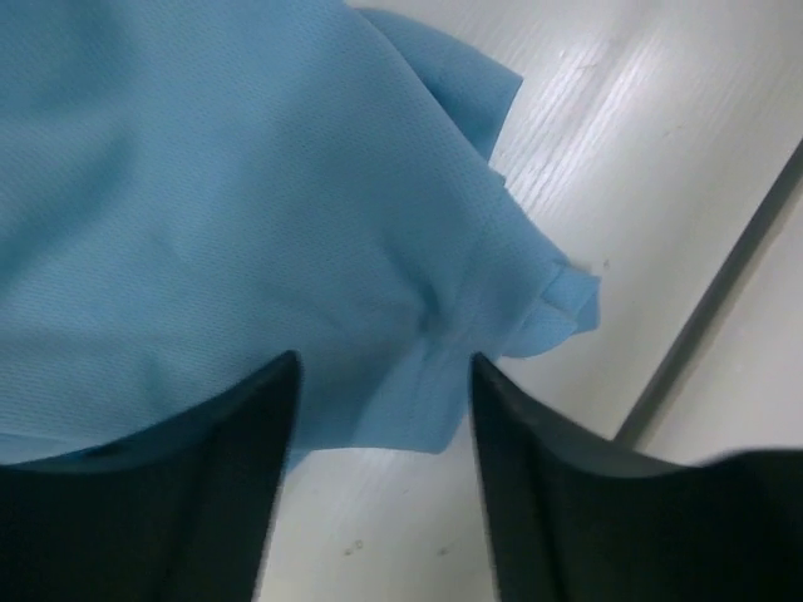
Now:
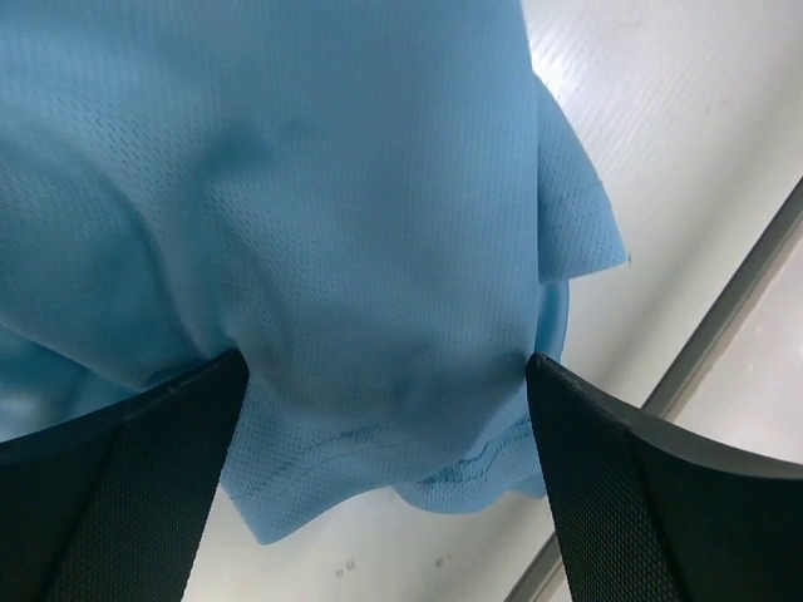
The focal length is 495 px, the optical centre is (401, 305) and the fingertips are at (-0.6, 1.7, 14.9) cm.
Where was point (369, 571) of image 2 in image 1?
[377, 552]
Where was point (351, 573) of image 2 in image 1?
[359, 553]
